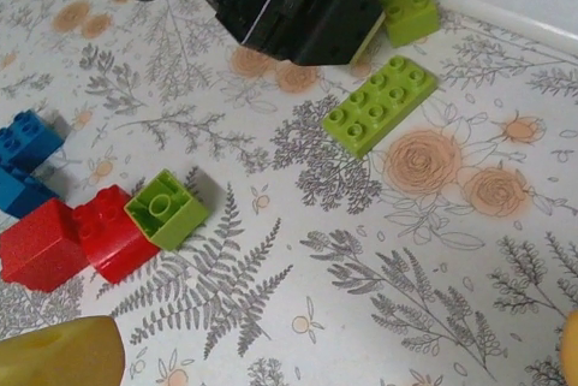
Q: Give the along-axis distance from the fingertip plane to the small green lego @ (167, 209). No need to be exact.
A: approximately 15 centimetres
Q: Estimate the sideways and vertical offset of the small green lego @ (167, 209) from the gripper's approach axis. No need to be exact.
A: left 9 centimetres, then down 6 centimetres
